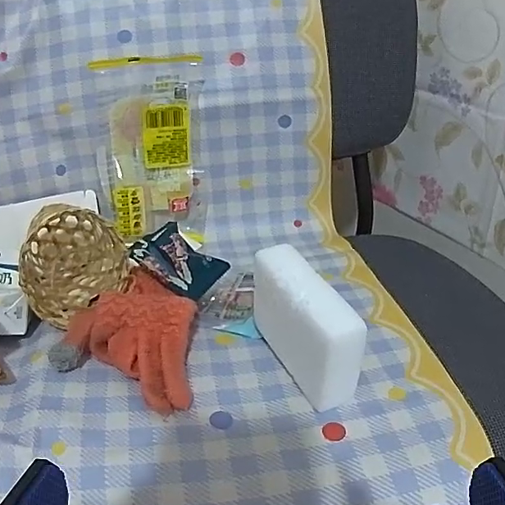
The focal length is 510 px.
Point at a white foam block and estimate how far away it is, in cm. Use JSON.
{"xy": [309, 323], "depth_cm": 30.5}
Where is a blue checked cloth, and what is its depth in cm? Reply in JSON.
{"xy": [250, 504], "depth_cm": 27.6}
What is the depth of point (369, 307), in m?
0.43
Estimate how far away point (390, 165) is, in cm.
70.2
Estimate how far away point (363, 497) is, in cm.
28.0
